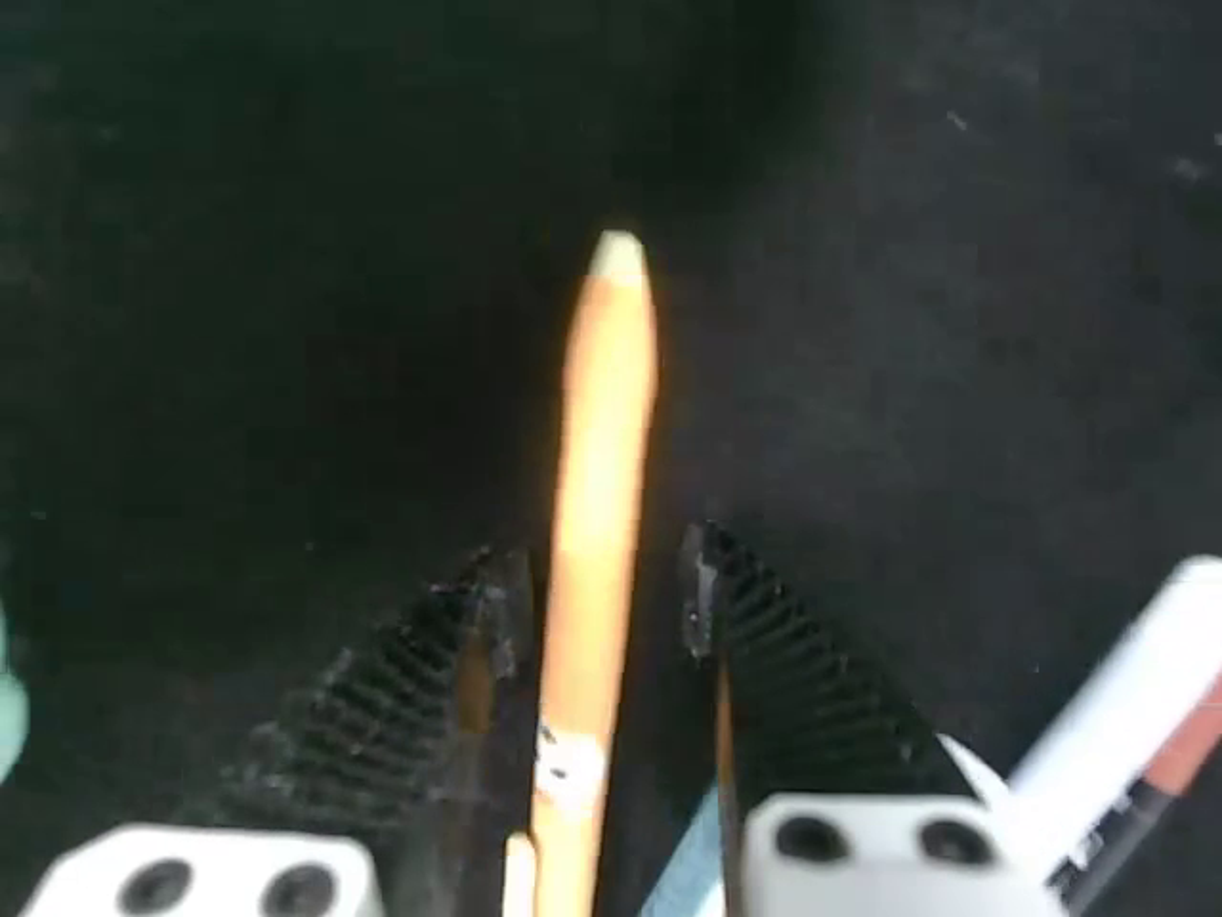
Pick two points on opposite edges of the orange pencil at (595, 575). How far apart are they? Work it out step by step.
Physical span ≈ 1.1 cm
Edges: (550, 570), (632, 580)
Span in the image = √((632 − 550)² + (580 − 570)²) = 83 px
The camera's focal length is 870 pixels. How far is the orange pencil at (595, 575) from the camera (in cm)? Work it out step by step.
Depth = focal length × physical span / span in the image = 870 × 1.1 / 83 = 11.5 cm
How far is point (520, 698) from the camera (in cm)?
13.0
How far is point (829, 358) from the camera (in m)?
0.12
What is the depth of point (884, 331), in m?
0.12
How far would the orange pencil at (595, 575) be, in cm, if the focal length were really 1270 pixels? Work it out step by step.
Depth = focal length × physical span / span in the image = 1270 × 1.1 / 83 = 16.8 cm
